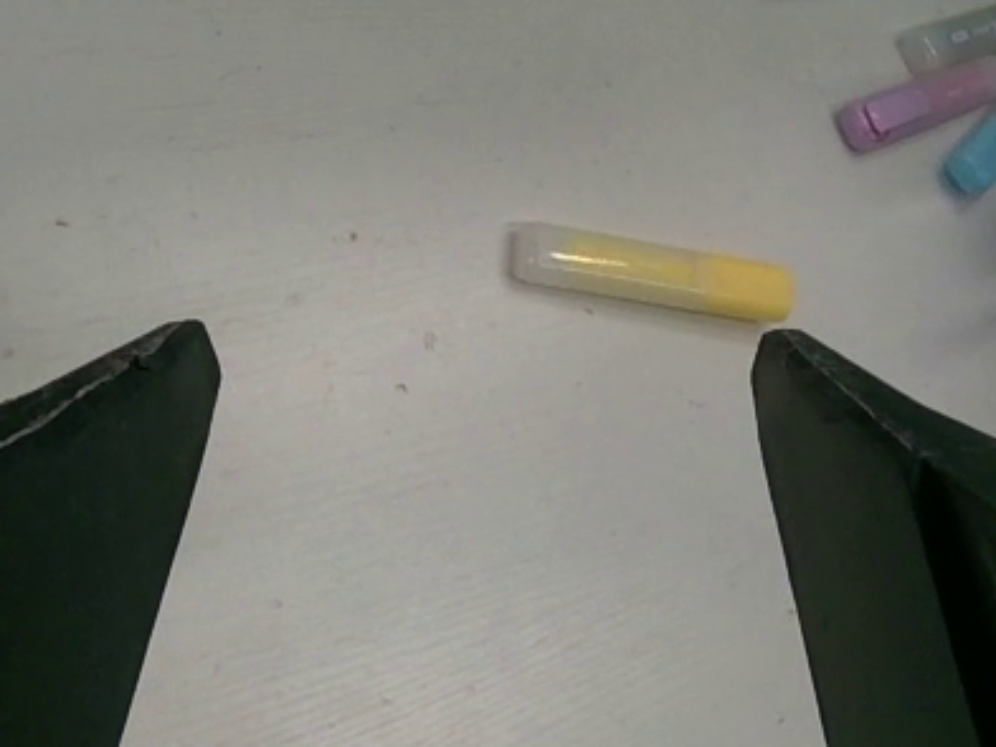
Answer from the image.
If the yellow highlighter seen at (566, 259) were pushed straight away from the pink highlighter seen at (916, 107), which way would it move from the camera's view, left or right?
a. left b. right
a
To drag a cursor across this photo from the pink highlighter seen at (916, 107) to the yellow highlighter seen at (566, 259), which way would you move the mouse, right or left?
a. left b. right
a
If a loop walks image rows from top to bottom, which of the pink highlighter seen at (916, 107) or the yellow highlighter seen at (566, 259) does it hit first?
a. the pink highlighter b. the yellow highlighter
a
